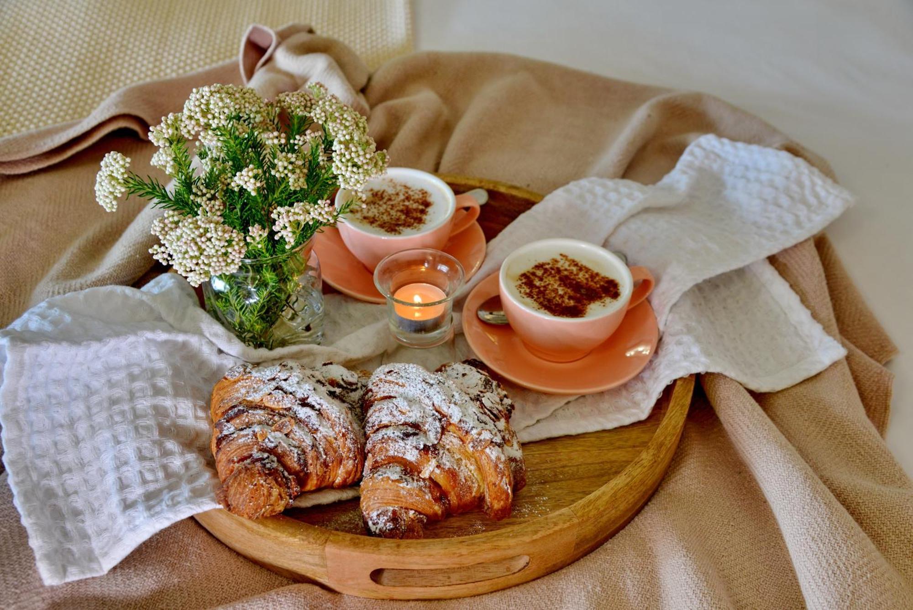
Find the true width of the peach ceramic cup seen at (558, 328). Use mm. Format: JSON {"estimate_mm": 94}
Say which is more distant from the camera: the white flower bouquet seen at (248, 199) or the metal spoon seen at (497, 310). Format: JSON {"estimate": "metal spoon"}
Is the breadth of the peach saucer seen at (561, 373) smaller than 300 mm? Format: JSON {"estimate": true}
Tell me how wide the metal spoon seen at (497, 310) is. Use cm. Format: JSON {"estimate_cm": 2.4}
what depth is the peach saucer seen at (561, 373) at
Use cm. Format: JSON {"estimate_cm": 90.6}
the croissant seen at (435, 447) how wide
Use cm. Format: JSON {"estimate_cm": 12.1}
